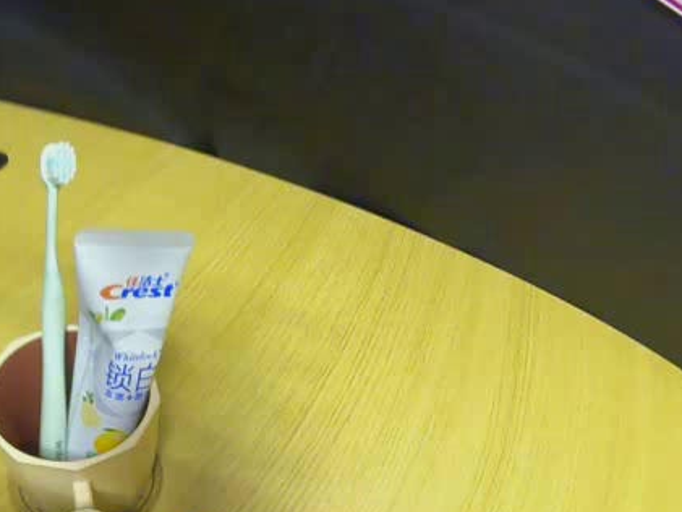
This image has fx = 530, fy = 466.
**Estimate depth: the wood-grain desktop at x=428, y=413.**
13.3 inches.

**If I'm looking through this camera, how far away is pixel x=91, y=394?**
6.7 inches.

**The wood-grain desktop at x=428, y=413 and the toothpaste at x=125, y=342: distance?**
9.3 inches.

